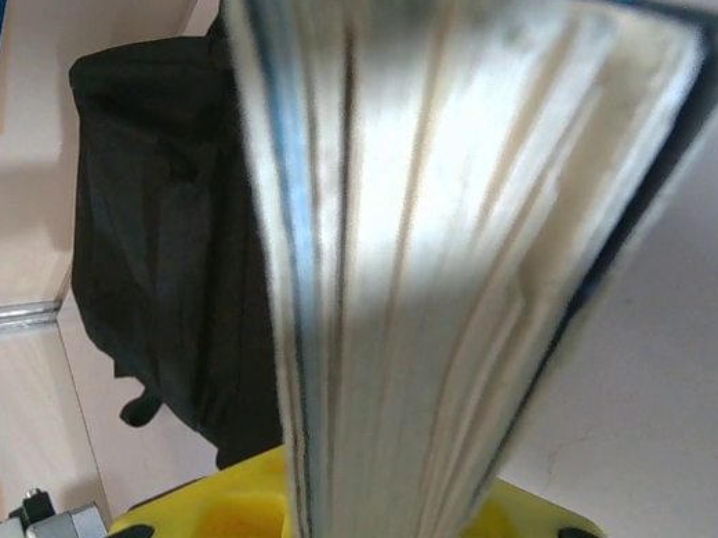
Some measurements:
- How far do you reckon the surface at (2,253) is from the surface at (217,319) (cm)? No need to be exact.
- 50 cm
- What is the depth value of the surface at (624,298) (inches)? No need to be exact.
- 9 in
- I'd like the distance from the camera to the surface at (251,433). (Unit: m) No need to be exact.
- 0.39 m
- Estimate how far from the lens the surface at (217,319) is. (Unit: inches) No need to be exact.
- 15 in
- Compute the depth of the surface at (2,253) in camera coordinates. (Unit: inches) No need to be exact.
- 28 in
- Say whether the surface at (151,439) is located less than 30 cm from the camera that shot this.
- no
